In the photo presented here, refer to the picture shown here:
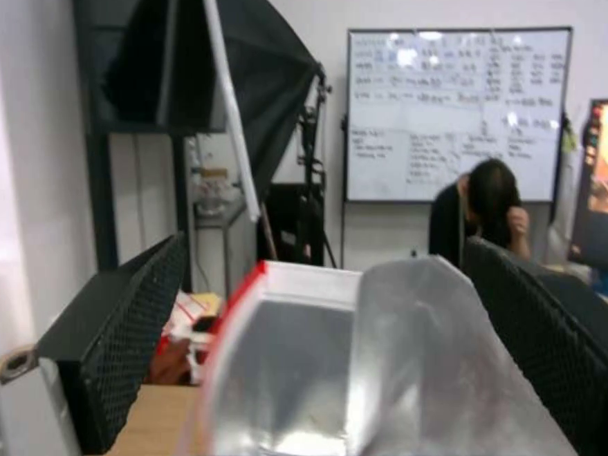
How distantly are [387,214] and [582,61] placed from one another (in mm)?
1465

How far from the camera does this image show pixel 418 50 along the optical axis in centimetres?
225.1

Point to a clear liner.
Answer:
[411, 366]

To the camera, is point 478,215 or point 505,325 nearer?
point 505,325

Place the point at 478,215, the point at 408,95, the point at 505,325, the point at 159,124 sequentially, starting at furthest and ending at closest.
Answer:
the point at 408,95
the point at 478,215
the point at 159,124
the point at 505,325

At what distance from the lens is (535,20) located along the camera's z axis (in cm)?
226.4

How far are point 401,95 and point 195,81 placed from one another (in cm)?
156.4

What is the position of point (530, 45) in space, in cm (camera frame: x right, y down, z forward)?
(147.4, -89.1, 220.3)

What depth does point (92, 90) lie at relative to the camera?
741 mm

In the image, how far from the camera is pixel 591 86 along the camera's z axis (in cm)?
228.2

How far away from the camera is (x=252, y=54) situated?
1144 millimetres

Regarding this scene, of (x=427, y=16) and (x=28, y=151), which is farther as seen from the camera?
(x=427, y=16)

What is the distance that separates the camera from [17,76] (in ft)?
2.17

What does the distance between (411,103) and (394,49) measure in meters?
0.29

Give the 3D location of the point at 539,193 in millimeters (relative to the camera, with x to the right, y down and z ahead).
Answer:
(1624, -180, 2325)

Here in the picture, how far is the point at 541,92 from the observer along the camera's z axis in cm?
223.6

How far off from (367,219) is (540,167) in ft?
3.88

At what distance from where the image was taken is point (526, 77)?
2.23 m
